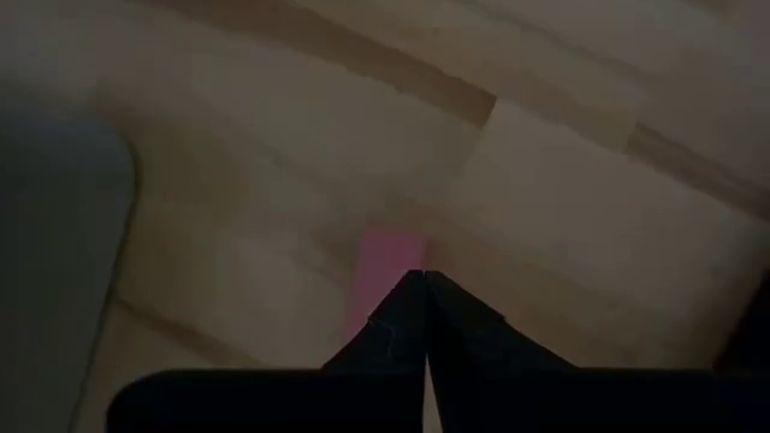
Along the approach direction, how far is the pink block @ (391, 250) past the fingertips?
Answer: 4cm
